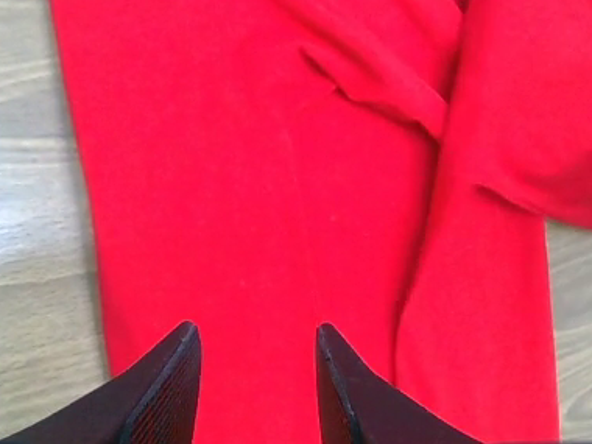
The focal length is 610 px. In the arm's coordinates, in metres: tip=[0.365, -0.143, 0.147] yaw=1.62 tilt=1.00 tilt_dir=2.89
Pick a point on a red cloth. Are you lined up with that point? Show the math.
Red cloth: at (343, 83)
Where the gripper would land, going straight down: (142, 318)
Error right in the picture ≈ 0.096 m
Error up in the picture ≈ 0.114 m
Picture right, in the arm's axes = (cos(yaw), sin(yaw)) = (cos(1.62), sin(1.62)) = (-0.049, 0.999)
Picture up, in the arm's axes = (-sin(yaw), cos(yaw)) = (-0.999, -0.049)
Move = error right × picture right + error up × picture up = 0.096 × (-0.049, 0.999) + 0.114 × (-0.999, -0.049) = (-0.119, 0.090) m
Target = tip + move = (0.365, -0.143) + (-0.119, 0.090) = (0.246, -0.053) m
Distance to move = √((-0.119)² + 0.090²) = 0.149 m
Lined up (within 0.02 m)? 0.149 ≥ 0.02, so no
